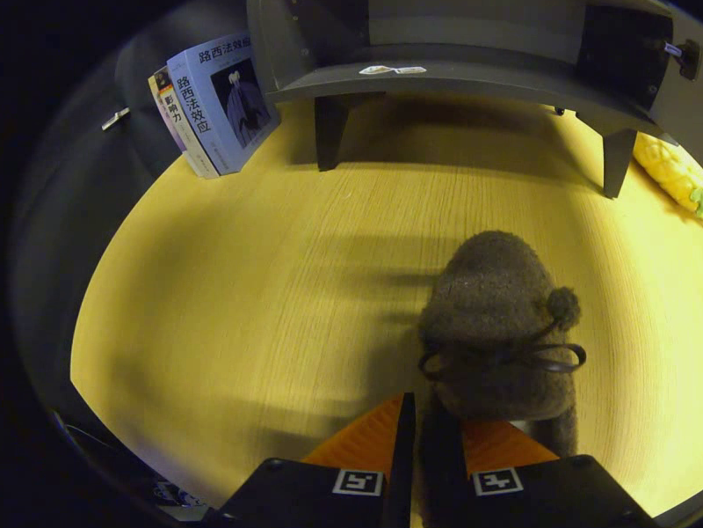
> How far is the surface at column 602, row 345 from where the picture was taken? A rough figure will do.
I'd say 13 cm.
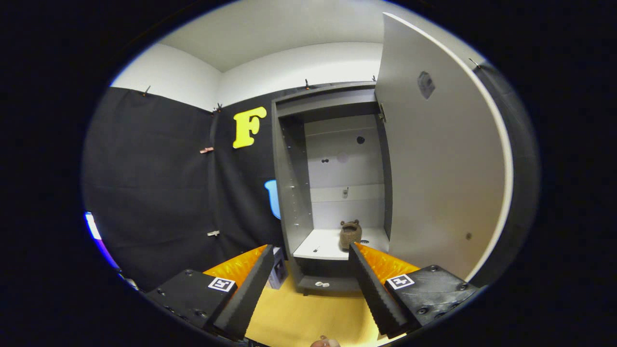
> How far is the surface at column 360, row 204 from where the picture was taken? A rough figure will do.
I'd say 69 cm.
